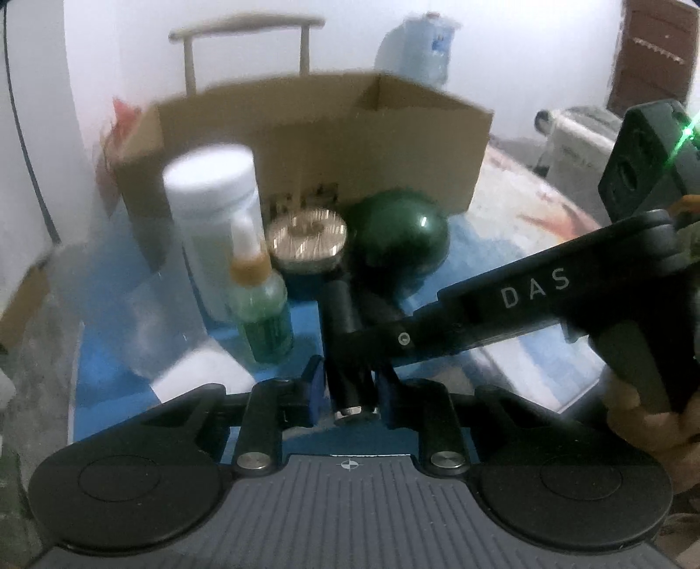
1. At what distance from the camera does the orange collar at x=250, y=269 appear? Reply in plain English.
The depth is 15.2 cm.
2. Can you tell if the open brown cardboard box at x=315, y=140 is closer to the camera than the white lid at x=209, y=169?
no
3. How far does point x=358, y=116 lie from the point of view of this shot? Reply in plain English.
That's 20.4 cm.
4. From where the camera stands, is the round gold-coloured metal tin at x=306, y=238 or the blue-and-white printed mat at x=114, y=350 closer? Reply in plain English.
The blue-and-white printed mat is closest.
5. Compare the depth of point x=265, y=377 and point x=417, y=470. Which is farther? Reply in plain English.
That's point x=265, y=377.
6. Out of point x=152, y=208 and point x=366, y=59, which one is the farther away? Reply in plain English.
Point x=366, y=59 is deeper.
7. From where this photo was taken, how far away is point x=408, y=170? Reply in plain English.
The camera is 25.9 cm from point x=408, y=170.
